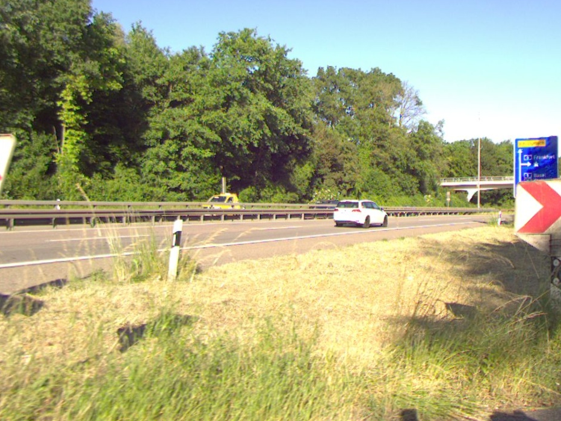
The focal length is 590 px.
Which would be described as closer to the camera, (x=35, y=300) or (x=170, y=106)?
(x=35, y=300)

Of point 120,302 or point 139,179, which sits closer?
point 120,302

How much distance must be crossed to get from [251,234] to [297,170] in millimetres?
57845

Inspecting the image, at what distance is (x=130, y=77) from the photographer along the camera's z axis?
177ft

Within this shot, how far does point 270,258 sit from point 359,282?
9.79 feet

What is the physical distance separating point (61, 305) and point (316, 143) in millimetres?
72422

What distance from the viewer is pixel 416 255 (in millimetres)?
16524

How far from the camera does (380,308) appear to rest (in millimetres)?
8479

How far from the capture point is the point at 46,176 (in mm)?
46808

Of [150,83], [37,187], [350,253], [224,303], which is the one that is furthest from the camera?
[150,83]

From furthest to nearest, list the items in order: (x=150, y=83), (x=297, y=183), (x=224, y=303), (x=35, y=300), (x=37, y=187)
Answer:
(x=297, y=183) > (x=150, y=83) > (x=37, y=187) > (x=224, y=303) > (x=35, y=300)

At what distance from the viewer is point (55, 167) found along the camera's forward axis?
48054 millimetres

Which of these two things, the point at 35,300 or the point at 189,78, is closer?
the point at 35,300

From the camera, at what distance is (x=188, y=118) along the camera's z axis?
54739 millimetres

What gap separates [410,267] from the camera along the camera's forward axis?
13699mm

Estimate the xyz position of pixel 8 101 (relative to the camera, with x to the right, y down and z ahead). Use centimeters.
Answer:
(-2152, -835, 4809)

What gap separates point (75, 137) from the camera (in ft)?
181

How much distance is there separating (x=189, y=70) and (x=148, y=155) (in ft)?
29.7

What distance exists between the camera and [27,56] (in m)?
49.0

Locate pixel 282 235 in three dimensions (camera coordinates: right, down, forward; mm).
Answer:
(66, 816, 20285)

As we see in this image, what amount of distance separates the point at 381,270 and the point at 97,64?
41221 millimetres

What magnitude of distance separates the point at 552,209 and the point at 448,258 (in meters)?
10.9

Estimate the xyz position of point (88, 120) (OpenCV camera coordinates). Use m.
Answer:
(-17.44, -7.89, 54.74)
